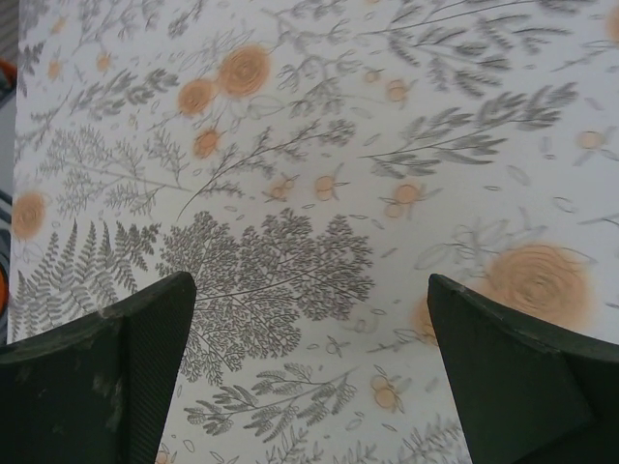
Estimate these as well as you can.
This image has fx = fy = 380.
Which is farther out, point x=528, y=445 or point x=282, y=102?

Point x=282, y=102 is further.

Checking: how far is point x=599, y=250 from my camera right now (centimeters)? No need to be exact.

Around 17 cm.

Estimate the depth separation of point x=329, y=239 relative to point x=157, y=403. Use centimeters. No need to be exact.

Approximately 10 cm.

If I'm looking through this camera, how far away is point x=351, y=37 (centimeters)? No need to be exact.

It's about 24 cm away.

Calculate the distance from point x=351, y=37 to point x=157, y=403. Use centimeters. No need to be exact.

Around 22 cm.

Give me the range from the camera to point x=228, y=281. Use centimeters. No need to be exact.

About 24 cm from the camera.

